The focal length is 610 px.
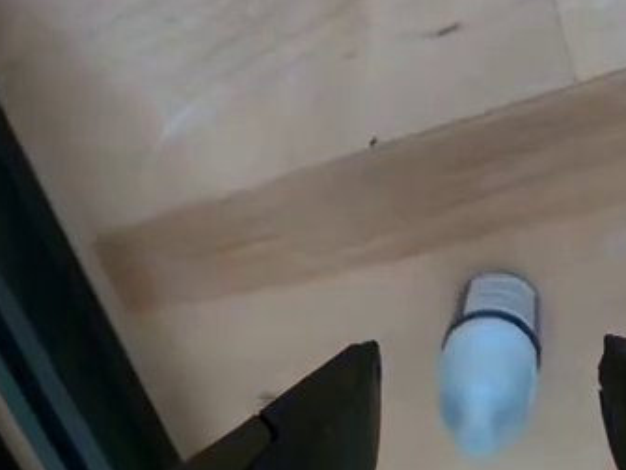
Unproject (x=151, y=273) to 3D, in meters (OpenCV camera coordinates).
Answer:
(-0.037, 0.009, 0.153)

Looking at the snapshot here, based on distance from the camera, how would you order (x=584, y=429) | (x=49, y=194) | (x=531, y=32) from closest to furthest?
1. (x=531, y=32)
2. (x=584, y=429)
3. (x=49, y=194)

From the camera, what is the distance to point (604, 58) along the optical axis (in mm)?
106

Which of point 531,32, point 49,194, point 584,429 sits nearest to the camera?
point 531,32

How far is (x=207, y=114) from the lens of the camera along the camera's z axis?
0.447ft

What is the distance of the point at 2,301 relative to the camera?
14.2cm

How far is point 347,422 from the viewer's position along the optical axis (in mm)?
79

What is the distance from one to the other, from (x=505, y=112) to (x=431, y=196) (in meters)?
0.023

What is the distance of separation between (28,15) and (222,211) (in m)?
0.058

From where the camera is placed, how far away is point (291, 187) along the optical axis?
0.135 m

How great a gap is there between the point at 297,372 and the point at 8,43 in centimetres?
9.7

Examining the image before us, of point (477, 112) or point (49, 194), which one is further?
point (49, 194)

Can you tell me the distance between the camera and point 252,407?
15.6 centimetres

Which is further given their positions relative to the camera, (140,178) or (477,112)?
(140,178)

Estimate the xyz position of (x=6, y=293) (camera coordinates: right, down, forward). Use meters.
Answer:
(-0.063, 0.013, 0.141)

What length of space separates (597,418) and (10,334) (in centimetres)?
13.2

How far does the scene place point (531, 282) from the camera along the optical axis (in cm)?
12.3

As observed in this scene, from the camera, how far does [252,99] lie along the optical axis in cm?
13.2

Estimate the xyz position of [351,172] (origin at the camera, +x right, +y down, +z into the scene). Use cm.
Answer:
(0.9, -1.3, 12.9)

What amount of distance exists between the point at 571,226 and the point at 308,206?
56mm

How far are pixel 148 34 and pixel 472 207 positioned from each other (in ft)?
0.252

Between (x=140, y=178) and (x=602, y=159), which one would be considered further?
(x=140, y=178)

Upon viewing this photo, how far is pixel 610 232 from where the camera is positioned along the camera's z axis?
115mm
